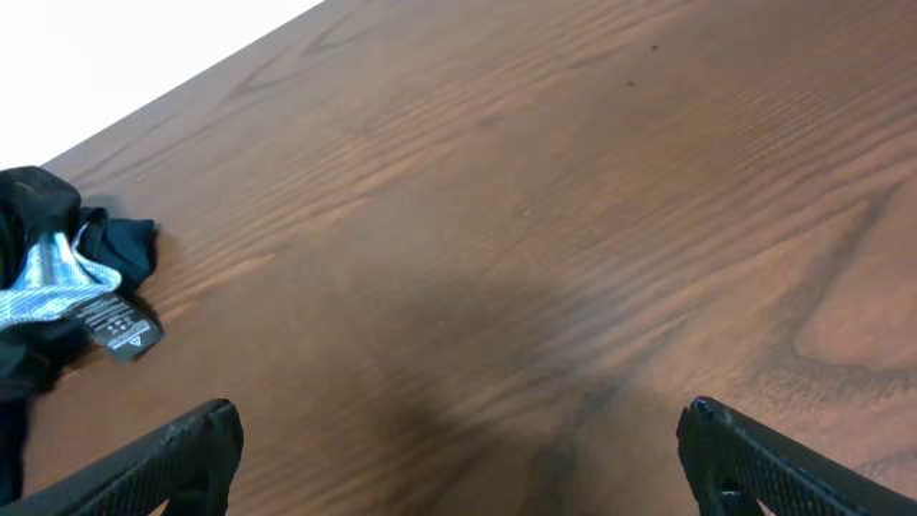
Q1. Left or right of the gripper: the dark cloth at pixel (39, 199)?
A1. left

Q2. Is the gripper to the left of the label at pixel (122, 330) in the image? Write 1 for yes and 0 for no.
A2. 0

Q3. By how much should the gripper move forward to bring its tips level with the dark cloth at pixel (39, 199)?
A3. 235 millimeters

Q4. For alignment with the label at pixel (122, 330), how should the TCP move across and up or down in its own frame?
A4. left 211 millimeters, down 94 millimeters

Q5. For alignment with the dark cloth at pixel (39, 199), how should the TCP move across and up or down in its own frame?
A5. left 295 millimeters, down 33 millimeters

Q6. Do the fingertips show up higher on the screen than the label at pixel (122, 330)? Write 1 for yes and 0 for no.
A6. 0

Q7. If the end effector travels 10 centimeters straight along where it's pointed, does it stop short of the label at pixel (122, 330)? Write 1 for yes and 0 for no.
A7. 1

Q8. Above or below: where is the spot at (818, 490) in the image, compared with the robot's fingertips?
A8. below

